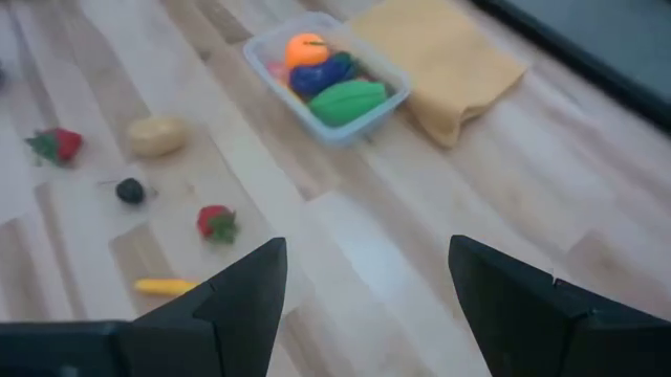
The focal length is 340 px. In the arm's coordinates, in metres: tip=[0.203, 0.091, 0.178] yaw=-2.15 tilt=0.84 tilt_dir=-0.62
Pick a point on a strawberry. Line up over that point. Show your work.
Strawberry: pixel (217, 226)
Where the gripper would land: (336, 324)
Error right in the picture ≈ -0.109 m
Error up in the picture ≈ 0.079 m
Picture right, in the arm's axes = (cos(yaw), sin(yaw)) = (cos(-2.15), sin(-2.15)) = (-0.547, -0.837)
Picture up, in the arm's axes = (-sin(yaw), cos(yaw)) = (0.837, -0.547)
Move = error right × picture right + error up × picture up = -0.109 × (-0.547, -0.837) + 0.079 × (0.837, -0.547) = (0.126, 0.048) m
New position = tip + move = (0.203, 0.091) + (0.126, 0.048) = (0.329, 0.139) m
Length of the move = √(0.126² + 0.048²) = 0.135 m
Lined up before moving (within 0.02 m)? 0.135 ≥ 0.02, so no
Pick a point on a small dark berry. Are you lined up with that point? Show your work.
Small dark berry: pixel (129, 189)
Where the gripper would land: (336, 324)
Error right in the picture ≈ -0.202 m
Error up in the picture ≈ 0.119 m
Picture right, in the arm's axes = (cos(yaw), sin(yaw)) = (cos(-2.15), sin(-2.15)) = (-0.547, -0.837)
Picture up, in the arm's axes = (-sin(yaw), cos(yaw)) = (0.837, -0.547)
Move = error right × picture right + error up × picture up = -0.202 × (-0.547, -0.837) + 0.119 × (0.837, -0.547) = (0.210, 0.104) m
New position = tip + move = (0.203, 0.091) + (0.210, 0.104) = (0.413, 0.195) m
Length of the move = √(0.210² + 0.104²) = 0.234 m
Lined up (within 0.02 m)? 0.234 ≥ 0.02, so no
